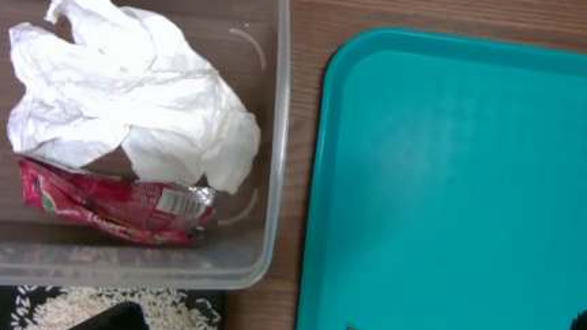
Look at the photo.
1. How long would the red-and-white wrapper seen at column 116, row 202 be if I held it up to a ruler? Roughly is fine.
I make the red-and-white wrapper seen at column 116, row 202 about 125 mm.
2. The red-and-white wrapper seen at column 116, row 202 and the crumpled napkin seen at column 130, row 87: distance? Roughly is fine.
My estimate is 80 mm.
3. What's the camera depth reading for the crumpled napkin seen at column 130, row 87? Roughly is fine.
About 293 mm from the camera.
